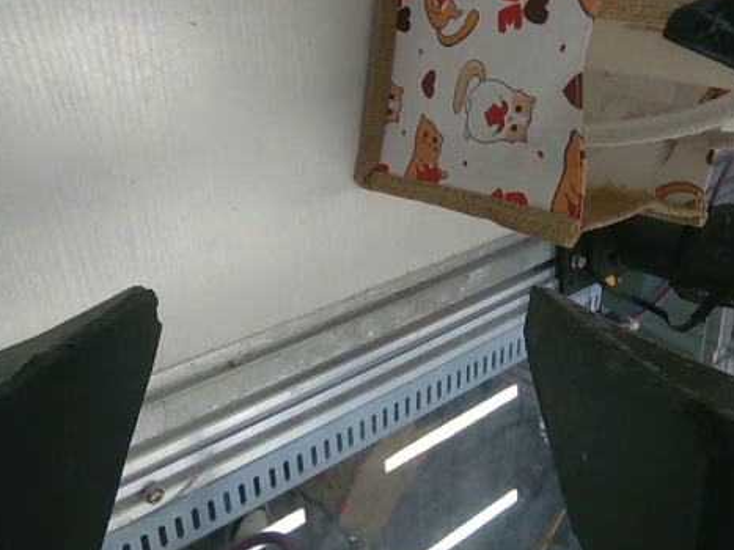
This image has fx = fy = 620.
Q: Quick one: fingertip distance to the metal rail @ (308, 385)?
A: Roughly 28.2 centimeters.
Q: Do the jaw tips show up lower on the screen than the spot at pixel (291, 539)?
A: No.
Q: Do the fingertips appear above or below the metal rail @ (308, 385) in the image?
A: Above.
